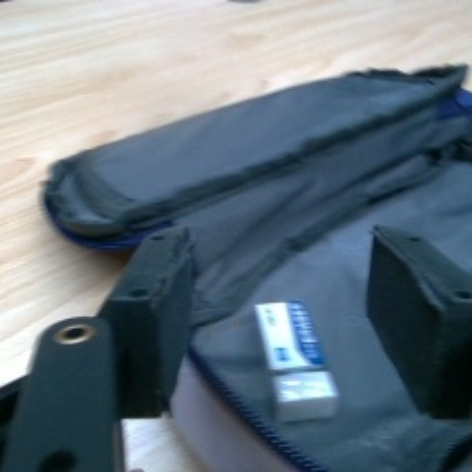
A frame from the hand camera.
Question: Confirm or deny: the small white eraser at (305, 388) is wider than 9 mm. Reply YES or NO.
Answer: YES

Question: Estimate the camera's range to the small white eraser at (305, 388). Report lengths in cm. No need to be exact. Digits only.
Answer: 14

